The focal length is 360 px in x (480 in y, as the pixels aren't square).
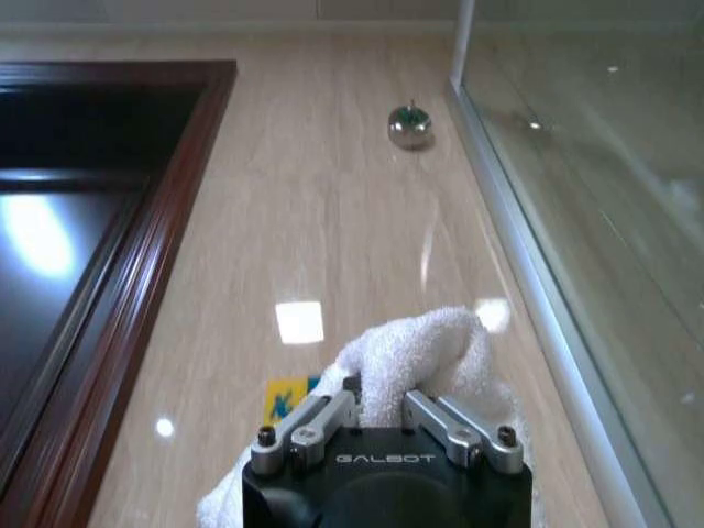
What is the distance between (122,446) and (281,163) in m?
0.438

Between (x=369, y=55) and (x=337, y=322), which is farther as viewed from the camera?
(x=369, y=55)

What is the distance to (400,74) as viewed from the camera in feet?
3.000

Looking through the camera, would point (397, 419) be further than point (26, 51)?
No

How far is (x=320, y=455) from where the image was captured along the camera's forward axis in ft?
0.405

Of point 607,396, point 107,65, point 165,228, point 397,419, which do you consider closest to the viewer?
point 397,419

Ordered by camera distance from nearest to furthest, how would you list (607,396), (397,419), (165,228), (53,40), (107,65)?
1. (397,419)
2. (607,396)
3. (165,228)
4. (107,65)
5. (53,40)

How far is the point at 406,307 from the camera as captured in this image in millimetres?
495

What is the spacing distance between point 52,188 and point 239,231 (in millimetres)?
569

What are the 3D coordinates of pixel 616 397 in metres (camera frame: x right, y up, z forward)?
(0.285, -0.109, 0.385)

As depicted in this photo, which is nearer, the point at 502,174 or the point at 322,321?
the point at 322,321

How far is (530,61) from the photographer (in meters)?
0.574

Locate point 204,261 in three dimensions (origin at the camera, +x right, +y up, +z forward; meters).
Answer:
(-0.229, 0.005, 0.540)

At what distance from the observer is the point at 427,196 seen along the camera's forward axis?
0.632 metres

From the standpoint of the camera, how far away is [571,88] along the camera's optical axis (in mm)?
487

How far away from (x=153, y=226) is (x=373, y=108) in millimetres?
492

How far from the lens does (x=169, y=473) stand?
376 millimetres

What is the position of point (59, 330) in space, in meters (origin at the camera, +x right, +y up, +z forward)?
(-0.487, -0.082, 0.584)

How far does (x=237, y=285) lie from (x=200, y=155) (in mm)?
274

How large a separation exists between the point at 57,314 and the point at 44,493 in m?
0.351

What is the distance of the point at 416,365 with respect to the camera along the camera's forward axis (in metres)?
0.173

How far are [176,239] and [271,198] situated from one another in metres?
0.160

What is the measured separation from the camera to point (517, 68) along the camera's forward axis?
60.9cm
